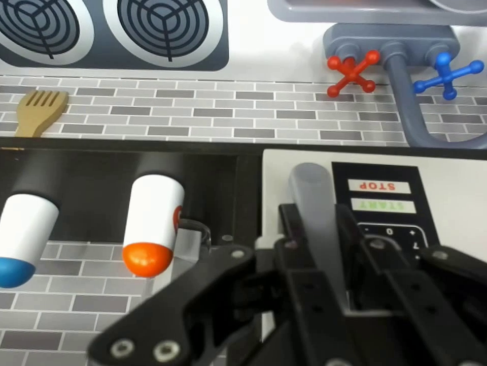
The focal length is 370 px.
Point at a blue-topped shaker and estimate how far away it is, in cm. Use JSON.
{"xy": [20, 241], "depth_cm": 23.1}
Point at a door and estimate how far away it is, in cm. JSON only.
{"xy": [468, 204], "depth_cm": 19.7}
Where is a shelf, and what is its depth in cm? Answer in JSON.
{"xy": [85, 193], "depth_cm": 24.6}
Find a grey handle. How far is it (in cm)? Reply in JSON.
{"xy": [313, 188], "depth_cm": 17.1}
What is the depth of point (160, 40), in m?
0.388
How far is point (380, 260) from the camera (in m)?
0.120
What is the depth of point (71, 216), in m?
0.271
